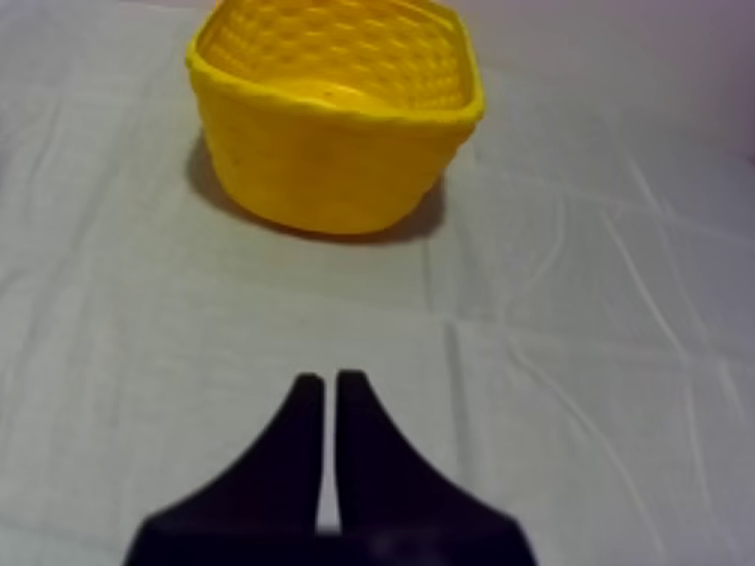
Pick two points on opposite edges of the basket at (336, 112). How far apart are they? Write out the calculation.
True size: about 16.0 cm
Edge pixels: (201, 117), (481, 117)
Size in pixels = 481 - 201 = 280 px
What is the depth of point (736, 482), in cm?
31.7
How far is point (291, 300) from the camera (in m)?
0.337
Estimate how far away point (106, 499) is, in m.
0.236
